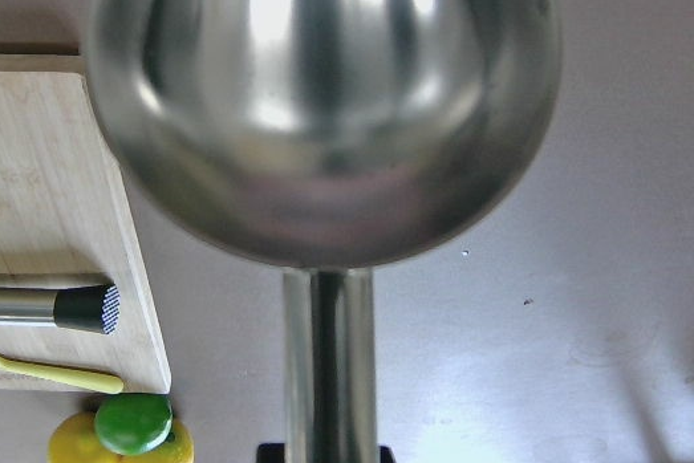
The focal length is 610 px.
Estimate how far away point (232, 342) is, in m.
0.493
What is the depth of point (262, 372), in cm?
52.2
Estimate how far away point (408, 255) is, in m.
0.127
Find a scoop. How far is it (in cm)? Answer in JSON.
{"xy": [324, 59], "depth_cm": 11.5}
